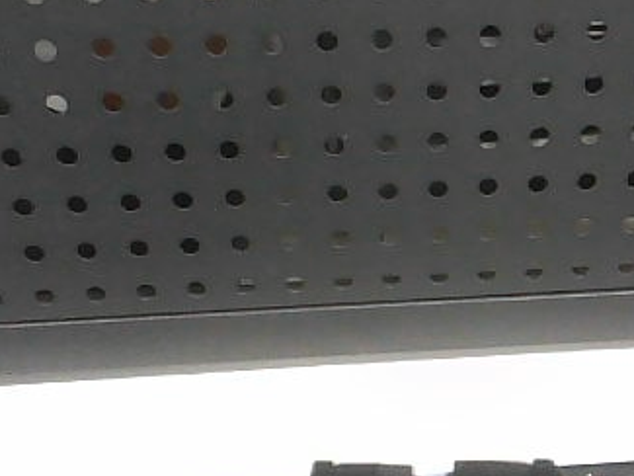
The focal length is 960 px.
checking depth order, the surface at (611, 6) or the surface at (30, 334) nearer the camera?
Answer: surface at (611, 6)
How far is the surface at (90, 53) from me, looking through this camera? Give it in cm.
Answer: 28.9
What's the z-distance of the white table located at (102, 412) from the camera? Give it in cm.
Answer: 32.8
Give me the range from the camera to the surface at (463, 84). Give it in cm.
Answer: 28.8
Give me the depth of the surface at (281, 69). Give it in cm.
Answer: 28.8
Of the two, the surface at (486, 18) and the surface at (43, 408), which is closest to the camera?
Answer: surface at (486, 18)
